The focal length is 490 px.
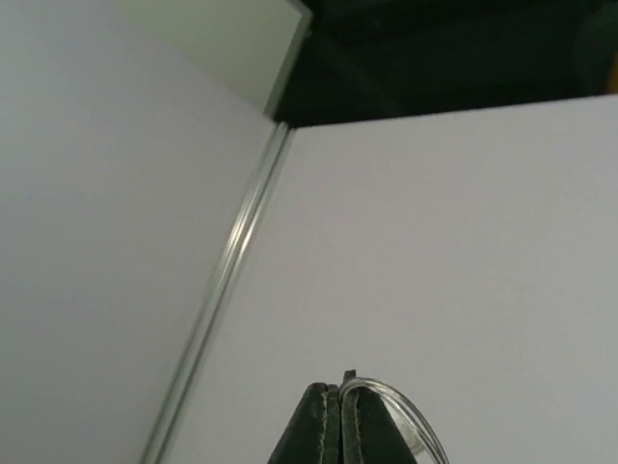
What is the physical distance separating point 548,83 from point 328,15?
1.263m

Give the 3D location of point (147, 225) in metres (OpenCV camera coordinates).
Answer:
(-0.225, -0.008, 0.694)

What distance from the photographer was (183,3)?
811 mm

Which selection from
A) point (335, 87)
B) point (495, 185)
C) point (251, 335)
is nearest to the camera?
point (495, 185)

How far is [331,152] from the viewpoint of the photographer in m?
0.723

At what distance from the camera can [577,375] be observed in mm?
371

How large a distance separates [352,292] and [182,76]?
404 millimetres

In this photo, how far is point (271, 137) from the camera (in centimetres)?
81.6

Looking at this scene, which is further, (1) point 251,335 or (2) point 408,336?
(1) point 251,335

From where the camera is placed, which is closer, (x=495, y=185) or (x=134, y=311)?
(x=495, y=185)

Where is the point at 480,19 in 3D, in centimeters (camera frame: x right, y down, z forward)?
(87.9, -108.8, 245.1)

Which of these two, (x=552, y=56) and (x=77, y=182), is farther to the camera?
(x=552, y=56)

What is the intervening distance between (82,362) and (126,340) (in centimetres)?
6.0

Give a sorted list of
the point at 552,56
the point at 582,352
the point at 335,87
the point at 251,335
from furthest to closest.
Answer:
the point at 335,87 > the point at 552,56 > the point at 251,335 > the point at 582,352

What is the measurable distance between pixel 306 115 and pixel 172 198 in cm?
266.7

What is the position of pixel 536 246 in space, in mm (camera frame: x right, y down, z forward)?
(211, 14, 438)

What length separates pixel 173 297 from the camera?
0.727 meters

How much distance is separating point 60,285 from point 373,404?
2.085ft

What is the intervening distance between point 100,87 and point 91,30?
0.070m

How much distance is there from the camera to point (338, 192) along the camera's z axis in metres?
0.674

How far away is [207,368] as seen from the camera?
2.377 feet

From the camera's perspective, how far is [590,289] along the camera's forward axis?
1.277 feet

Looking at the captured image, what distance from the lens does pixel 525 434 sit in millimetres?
380
